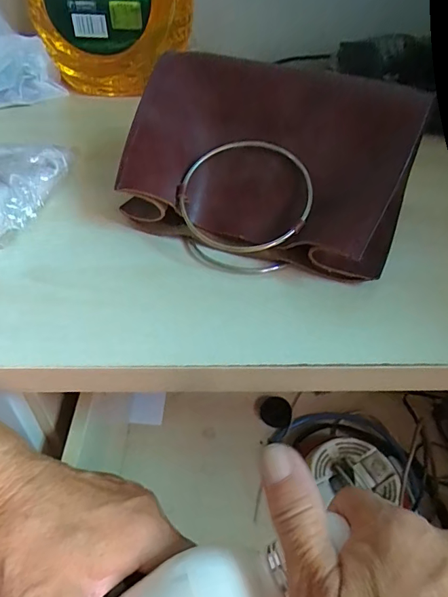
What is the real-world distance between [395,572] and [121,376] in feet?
0.563

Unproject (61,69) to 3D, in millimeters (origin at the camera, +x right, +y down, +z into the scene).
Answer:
(-222, -313, 595)

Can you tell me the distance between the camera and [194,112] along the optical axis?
1.156 ft

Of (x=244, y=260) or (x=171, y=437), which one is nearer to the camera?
(x=244, y=260)

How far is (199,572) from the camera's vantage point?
188 mm

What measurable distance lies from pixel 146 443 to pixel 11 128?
420 mm

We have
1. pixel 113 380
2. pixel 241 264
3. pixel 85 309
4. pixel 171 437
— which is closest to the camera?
pixel 113 380

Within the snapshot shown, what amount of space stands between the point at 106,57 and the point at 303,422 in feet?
1.676

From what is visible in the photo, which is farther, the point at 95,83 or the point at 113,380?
the point at 95,83

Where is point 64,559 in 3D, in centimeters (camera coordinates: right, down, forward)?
(-6.9, 11.3, 18.9)

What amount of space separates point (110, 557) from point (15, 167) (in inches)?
11.38

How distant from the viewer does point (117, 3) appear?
1.728 feet

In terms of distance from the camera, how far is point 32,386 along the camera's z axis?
267 millimetres

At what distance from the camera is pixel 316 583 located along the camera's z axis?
0.158 m

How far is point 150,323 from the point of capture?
28.1 centimetres

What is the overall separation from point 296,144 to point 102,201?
0.181 m

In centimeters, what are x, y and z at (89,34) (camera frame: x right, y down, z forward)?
(-16.8, -32.9, 54.4)

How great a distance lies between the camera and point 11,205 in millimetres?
314

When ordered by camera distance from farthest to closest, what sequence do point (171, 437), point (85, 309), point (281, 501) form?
point (171, 437), point (85, 309), point (281, 501)

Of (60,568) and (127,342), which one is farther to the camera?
(127,342)

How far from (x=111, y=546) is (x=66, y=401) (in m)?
0.157

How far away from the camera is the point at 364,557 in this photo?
160mm

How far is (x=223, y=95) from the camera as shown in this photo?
35.9cm
